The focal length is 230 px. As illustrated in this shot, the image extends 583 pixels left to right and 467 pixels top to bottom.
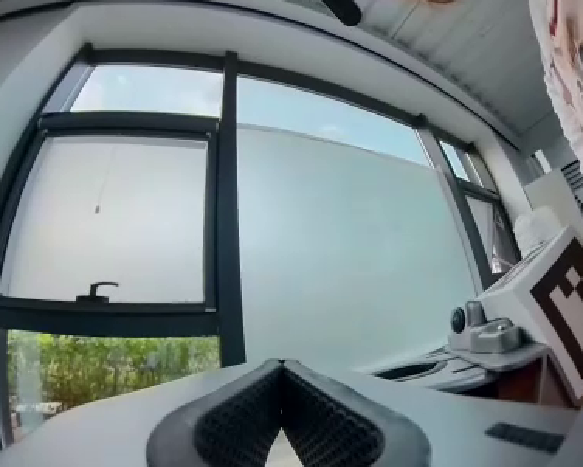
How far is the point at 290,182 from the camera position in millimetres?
1124

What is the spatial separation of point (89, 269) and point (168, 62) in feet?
4.314

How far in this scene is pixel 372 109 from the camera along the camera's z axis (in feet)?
5.843

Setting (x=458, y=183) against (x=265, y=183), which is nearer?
(x=265, y=183)

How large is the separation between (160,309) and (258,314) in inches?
13.36

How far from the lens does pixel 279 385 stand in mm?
96

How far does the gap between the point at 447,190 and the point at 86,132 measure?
2.388m

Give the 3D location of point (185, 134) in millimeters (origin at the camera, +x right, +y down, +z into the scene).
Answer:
(-478, -457, 964)

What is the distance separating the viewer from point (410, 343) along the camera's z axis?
3.374 ft

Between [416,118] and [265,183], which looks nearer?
[265,183]

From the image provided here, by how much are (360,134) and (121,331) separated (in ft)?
5.820

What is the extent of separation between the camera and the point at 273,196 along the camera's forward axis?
1.053 meters

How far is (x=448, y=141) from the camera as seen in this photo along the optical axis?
2.254 m

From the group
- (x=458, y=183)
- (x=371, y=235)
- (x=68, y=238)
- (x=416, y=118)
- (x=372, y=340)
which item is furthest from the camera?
(x=416, y=118)

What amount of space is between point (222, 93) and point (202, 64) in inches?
16.95

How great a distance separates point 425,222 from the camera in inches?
56.58

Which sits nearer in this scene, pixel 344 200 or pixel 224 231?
pixel 224 231

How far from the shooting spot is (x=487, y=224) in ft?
6.077

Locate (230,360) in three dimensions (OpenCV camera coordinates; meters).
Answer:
(-0.185, 0.390, 0.643)

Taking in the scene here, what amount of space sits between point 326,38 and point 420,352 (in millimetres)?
1977

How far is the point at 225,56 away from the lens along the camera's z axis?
127.6cm

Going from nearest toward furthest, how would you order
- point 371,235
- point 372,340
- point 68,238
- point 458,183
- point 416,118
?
point 68,238 → point 372,340 → point 371,235 → point 458,183 → point 416,118

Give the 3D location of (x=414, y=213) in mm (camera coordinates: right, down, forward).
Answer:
(796, -134, 1424)
